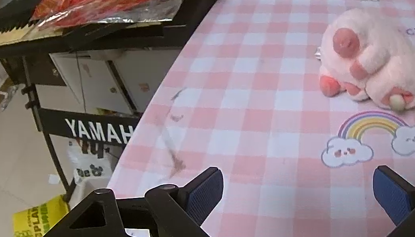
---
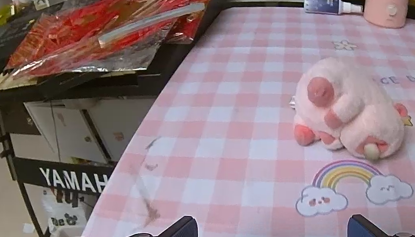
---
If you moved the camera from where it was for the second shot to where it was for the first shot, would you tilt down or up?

down

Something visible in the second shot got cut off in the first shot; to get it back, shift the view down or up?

up

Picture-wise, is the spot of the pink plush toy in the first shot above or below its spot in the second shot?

above

